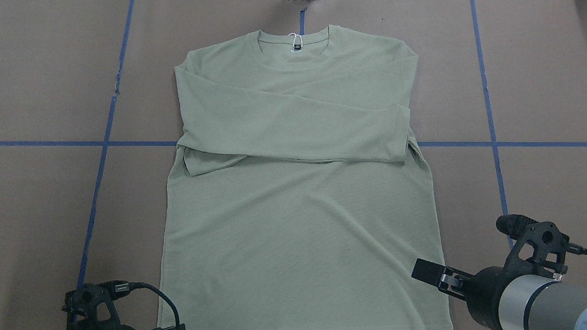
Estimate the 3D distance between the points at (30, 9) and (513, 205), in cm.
116.3
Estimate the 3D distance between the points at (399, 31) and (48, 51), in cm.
79.3
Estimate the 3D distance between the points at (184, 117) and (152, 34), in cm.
23.8
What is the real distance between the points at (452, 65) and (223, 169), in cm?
55.7
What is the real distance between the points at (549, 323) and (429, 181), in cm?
48.7
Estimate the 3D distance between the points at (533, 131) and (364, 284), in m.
0.49
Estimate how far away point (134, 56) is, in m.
0.97
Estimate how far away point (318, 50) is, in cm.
97.7
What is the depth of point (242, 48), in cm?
97.4
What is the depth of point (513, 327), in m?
0.45
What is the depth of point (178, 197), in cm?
85.2
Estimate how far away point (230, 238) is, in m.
0.82
